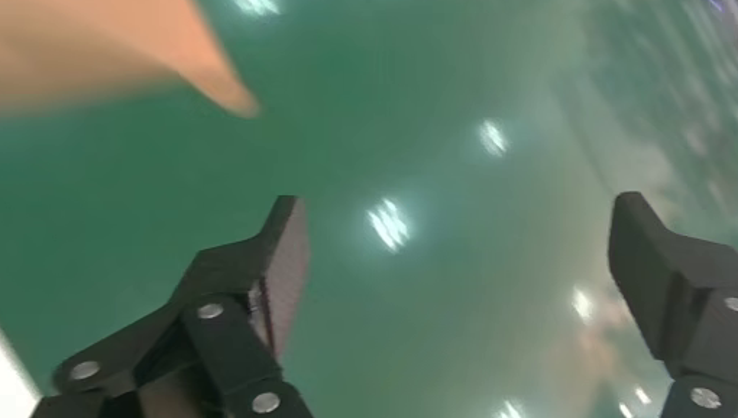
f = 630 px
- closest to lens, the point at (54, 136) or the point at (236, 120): the point at (54, 136)
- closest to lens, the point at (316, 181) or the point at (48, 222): the point at (48, 222)
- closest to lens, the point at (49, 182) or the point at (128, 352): the point at (128, 352)
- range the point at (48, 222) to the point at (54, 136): 2 inches
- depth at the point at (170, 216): 15 inches
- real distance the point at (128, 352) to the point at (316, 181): 16 inches
